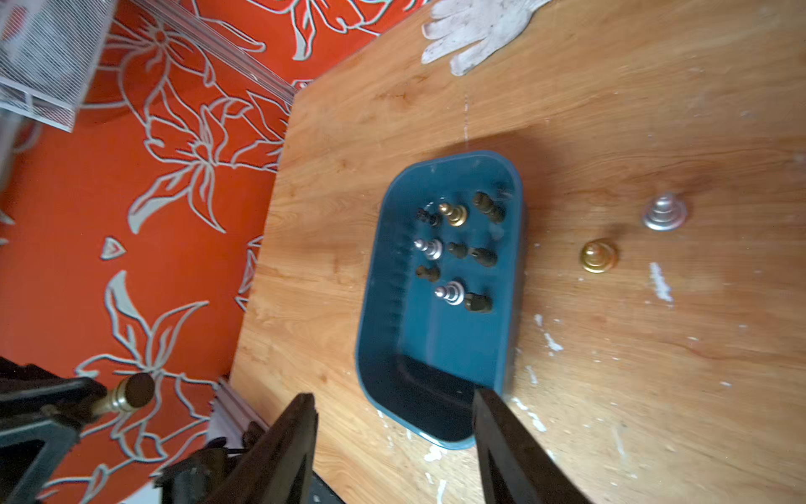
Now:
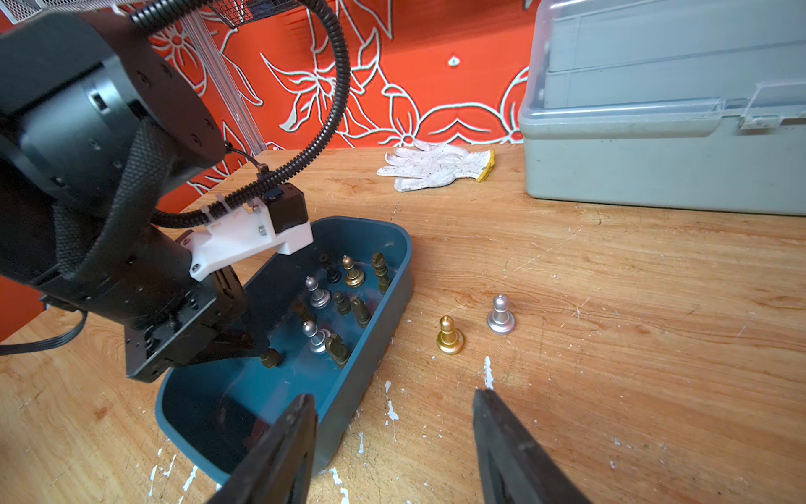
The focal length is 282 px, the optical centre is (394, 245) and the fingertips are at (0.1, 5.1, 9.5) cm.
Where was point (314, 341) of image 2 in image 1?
[449, 297]
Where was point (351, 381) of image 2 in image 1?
[511, 331]
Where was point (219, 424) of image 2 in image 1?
[409, 382]
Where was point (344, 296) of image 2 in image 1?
[459, 246]
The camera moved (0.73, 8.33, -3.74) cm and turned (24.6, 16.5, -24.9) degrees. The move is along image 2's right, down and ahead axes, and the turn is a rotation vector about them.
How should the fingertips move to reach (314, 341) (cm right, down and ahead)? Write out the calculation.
In image 1: (449, 297)
Lens distortion: small
Without the rotation = (449, 297) rotated by (-24.6, -16.5, 24.9) degrees = (308, 444)
Parallax in y = 444 - 341 = 103 px
Pixels from centre = 444 - 245 = 199 px
Depth = (focal length · move down - pixels from centre · move ahead) / parallax = (282 · 8.33 - 199 · (-3.74)) / 103 = (2349.06 - (-744.26)) / 103 = 3093.32 / 103 = 30.0 cm
Right of the camera ≈ -8.5 cm
Down from the camera ≈ 9.5 cm
Offset = (right, down, depth) - fingertips = (-8.5, 9.5, 30.0) - (0.1, 5.1, 9.5) = (-8.6, 4.4, 20.5) cm
Between the fingers? no
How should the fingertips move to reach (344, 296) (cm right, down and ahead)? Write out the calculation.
In image 1: (459, 246)
Lens distortion: small
Without the rotation = (459, 246) rotated by (-24.6, -16.5, 24.9) degrees = (345, 383)
Parallax in y = 383 - 296 = 87 px
Pixels from centre = 383 - 245 = 138 px
Depth = (focal length · move down - pixels from centre · move ahead) / parallax = (282 · 8.33 - 138 · (-3.74)) / 87 = (2349.06 - (-516.12)) / 87 = 2865.18 / 87 = 32.9 cm
Right of the camera ≈ -5.8 cm
Down from the camera ≈ 5.5 cm
Offset = (right, down, depth) - fingertips = (-5.8, 5.5, 32.9) - (0.1, 5.1, 9.5) = (-5.9, 0.4, 23.4) cm
Between the fingers? no
